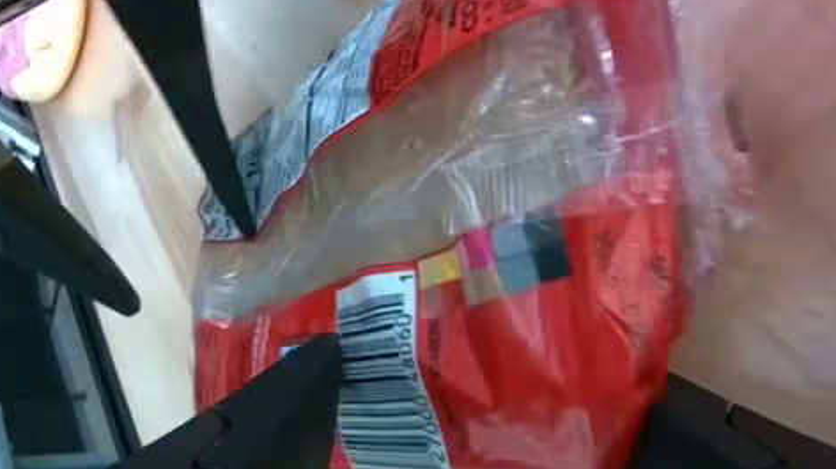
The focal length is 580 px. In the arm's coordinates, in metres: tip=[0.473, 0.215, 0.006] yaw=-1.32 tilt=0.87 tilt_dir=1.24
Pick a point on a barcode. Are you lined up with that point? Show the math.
Barcode: pixel (376, 333)
Spot straight below the gripper: (464, 366)
Gap right in the image ≈ -0.007 m
Gap up in the image ≈ 0.007 m
Image right, in the arm's axes = (cos(yaw), sin(yaw)) = (cos(-1.32), sin(-1.32)) = (0.248, -0.969)
Image up, in the arm's axes = (-sin(yaw), cos(yaw)) = (0.969, 0.248)
Move = gap right × image right + gap up × image up = -0.007 × (0.248, -0.969) + 0.007 × (0.969, 0.248) = (0.005, 0.009) m
Goal = tip + move = (0.473, 0.215) + (0.005, 0.009) = (0.478, 0.224) m
Length of the move = √(0.005² + 0.009²) = 0.010 m
Lined up (within 0.02 m)? 0.010 < 0.02, so yes
